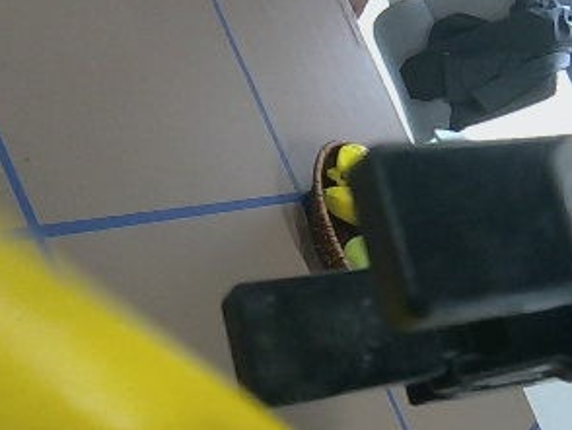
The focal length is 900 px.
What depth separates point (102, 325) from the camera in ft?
0.39

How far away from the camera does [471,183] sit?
0.318 ft

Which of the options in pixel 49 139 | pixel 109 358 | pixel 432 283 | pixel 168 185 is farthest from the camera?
pixel 168 185

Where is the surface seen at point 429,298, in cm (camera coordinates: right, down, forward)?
(1.5, 0.9, 9.3)

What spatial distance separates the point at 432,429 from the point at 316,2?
61.3 centimetres

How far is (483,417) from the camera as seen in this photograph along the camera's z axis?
1159mm

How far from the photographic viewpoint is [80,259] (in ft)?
2.24

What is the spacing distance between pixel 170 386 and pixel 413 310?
0.142 ft

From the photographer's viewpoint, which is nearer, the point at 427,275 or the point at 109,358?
the point at 427,275

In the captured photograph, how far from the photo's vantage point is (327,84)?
119.9 centimetres

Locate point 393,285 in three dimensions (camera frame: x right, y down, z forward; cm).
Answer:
(1.1, 0.7, 9.5)

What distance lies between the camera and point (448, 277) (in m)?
0.09

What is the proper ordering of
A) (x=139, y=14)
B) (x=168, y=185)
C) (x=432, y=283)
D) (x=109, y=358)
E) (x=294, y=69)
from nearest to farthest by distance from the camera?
(x=432, y=283) → (x=109, y=358) → (x=168, y=185) → (x=139, y=14) → (x=294, y=69)

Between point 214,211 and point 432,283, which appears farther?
point 214,211

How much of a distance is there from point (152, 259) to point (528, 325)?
0.60 meters

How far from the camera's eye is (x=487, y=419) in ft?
3.81

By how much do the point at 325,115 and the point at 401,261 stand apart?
3.502ft

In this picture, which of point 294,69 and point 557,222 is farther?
point 294,69

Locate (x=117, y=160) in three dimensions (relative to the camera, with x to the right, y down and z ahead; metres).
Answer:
(-0.141, -0.045, 0.774)

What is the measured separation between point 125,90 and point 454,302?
0.76 meters

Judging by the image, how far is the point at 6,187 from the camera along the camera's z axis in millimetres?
657

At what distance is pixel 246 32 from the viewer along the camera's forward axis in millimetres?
1069

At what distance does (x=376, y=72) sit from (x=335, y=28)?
0.11 metres
